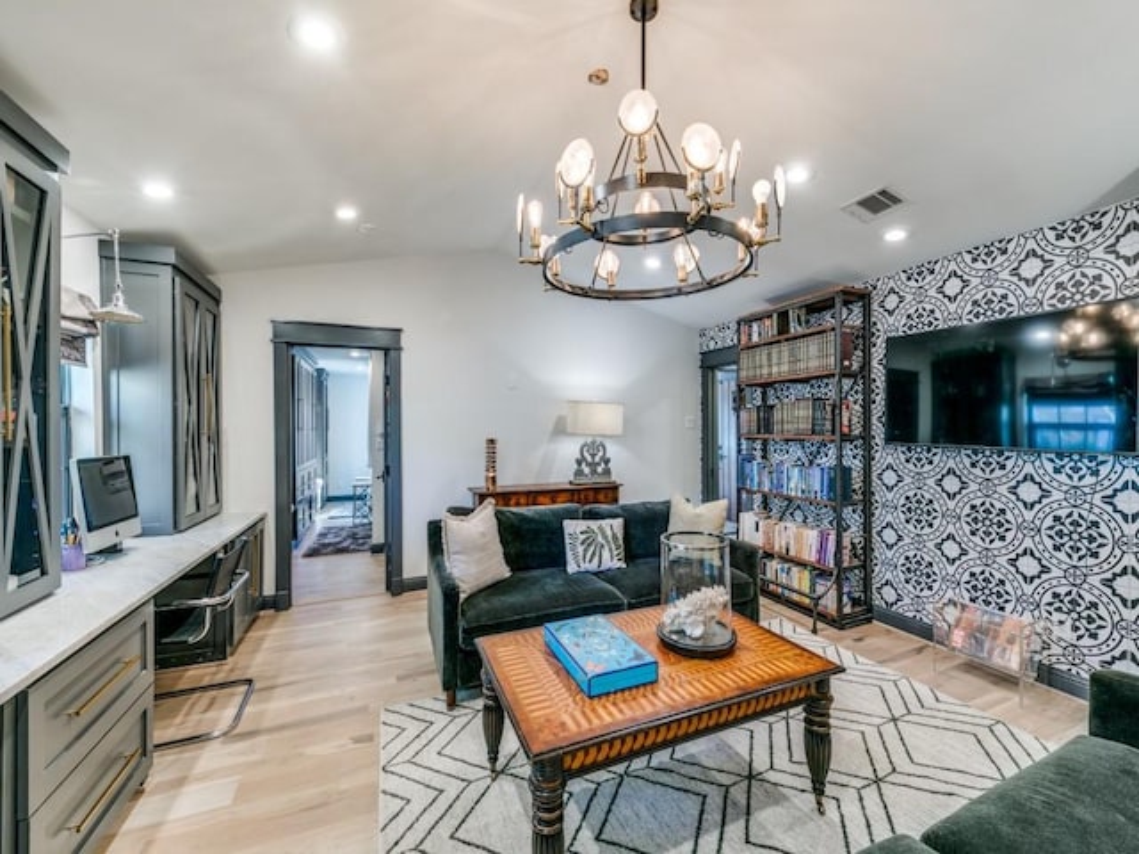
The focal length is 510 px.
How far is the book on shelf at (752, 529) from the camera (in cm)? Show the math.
Endpoints: (752, 511), (752, 544)
Actual size ≈ 29.1 cm
Apparent size = 544 − 511 = 33 px
Distance from the camera = focal length × actual size / apparent size = 510 × 29.1 / 33 = 449.7 cm
